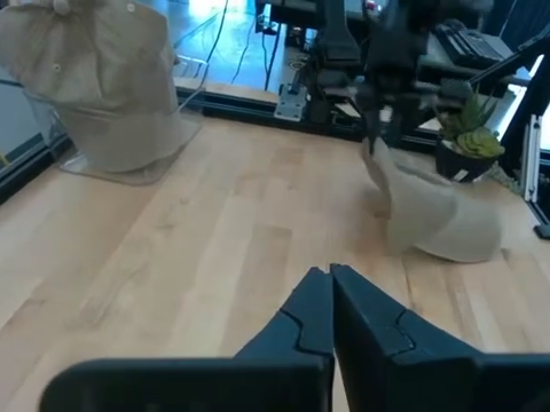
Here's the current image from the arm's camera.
Question: Which is the far one, the spot at (445,98) or the spot at (205,198)? Format: JSON
Answer: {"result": "spot at (205,198)"}

Question: Which is further off, the spot at (261,347) or the spot at (376,144)? Format: JSON
Answer: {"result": "spot at (376,144)"}

Question: Could you tell me how far apart the spot at (316,325) and the spot at (261,347) really are in cm? Format: JSON
Answer: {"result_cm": 1.2}

Question: Estimate the true distance between the spot at (6,373) and the spot at (376,144). I need it in cm. Format: JSON
Answer: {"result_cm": 42.3}

Question: Looking at this photo, what's the depth of the spot at (154,88) in cm? Format: JSON
Answer: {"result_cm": 47.2}

Question: camera distance: the spot at (6,373) less than the spot at (316,325)? Format: JSON
Answer: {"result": false}

Question: Between the spot at (154,88) and the spot at (445,98), what's the distance in cm? Format: JSON
Answer: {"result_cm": 35.4}

